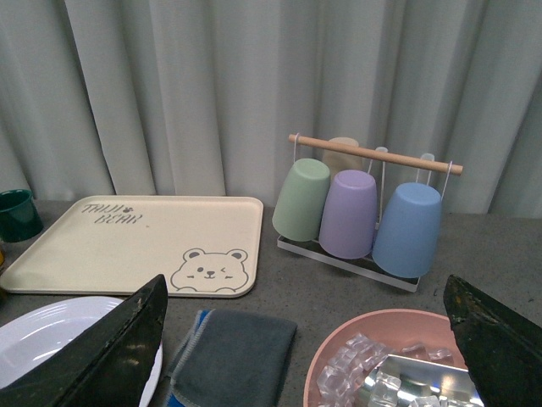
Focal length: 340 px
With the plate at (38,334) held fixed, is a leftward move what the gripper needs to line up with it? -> yes
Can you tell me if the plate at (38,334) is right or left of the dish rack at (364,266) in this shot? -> left
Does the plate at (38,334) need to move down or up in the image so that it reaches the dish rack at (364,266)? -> up
